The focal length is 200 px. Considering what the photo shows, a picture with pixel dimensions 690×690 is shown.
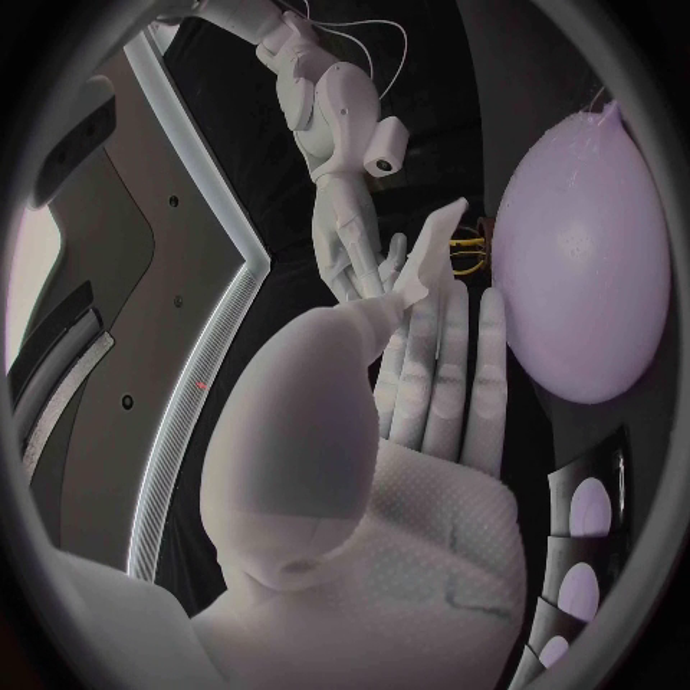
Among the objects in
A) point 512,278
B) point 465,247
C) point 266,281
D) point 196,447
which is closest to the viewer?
point 512,278

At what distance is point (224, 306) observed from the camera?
123.5 centimetres

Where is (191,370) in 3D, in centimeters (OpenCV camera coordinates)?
(-103.4, 13.0, 104.5)

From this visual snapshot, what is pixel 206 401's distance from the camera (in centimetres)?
110.6

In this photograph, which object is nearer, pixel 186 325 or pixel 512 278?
pixel 512 278

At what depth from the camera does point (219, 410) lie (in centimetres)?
100.7

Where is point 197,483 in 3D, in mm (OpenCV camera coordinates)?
(-851, 628, 802)

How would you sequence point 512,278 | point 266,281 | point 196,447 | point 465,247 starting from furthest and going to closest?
point 266,281 > point 196,447 > point 465,247 > point 512,278

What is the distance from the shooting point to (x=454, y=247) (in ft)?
1.164

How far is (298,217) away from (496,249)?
1.273 m

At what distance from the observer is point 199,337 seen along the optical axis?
1089 millimetres

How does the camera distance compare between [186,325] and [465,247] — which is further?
[186,325]

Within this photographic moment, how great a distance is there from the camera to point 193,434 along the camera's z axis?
1010 mm

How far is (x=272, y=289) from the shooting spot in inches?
52.08

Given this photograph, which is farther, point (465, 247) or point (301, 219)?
point (301, 219)

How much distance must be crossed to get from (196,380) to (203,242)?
2.457 ft

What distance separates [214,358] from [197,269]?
507 mm

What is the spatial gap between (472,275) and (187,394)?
4.967ft

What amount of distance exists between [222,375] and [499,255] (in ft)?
4.714

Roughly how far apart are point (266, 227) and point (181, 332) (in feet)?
2.783

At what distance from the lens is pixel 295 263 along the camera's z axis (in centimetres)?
132.6

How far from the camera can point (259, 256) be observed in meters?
1.390

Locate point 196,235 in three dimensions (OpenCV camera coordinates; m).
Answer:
(-1.006, -0.591, 0.981)
